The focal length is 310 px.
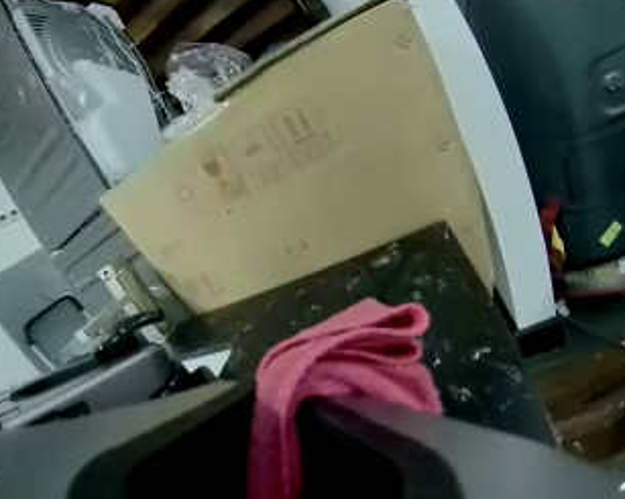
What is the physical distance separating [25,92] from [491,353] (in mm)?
1187

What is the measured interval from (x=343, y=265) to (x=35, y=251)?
2.533 meters

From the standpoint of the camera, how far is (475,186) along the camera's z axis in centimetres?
38.4

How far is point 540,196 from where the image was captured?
27.14 inches

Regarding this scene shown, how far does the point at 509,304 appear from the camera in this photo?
664 mm

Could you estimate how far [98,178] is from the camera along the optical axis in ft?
2.387

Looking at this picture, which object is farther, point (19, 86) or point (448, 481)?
point (19, 86)

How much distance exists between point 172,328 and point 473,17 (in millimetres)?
934

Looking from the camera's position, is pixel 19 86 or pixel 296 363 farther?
pixel 19 86

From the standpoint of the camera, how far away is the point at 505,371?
17.6cm

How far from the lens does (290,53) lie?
11.24 inches

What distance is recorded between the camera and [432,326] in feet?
0.801

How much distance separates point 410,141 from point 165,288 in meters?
0.470

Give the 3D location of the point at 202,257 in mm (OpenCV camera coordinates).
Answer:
(-171, 14, 461)

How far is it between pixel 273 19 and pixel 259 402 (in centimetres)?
229.5

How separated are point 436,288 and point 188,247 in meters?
0.355

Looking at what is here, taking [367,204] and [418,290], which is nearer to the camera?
[418,290]

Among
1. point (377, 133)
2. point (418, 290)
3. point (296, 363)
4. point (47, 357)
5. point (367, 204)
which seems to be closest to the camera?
point (296, 363)

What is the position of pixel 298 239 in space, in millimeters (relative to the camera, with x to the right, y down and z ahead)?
(-20, -14, 421)

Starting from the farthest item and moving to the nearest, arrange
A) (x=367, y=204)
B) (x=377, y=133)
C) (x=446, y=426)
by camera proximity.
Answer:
(x=367, y=204)
(x=377, y=133)
(x=446, y=426)

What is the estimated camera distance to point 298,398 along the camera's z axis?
0.098 metres

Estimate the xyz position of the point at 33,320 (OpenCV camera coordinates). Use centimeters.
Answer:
(-187.5, 51.3, 158.5)

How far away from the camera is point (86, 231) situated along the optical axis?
0.817 metres
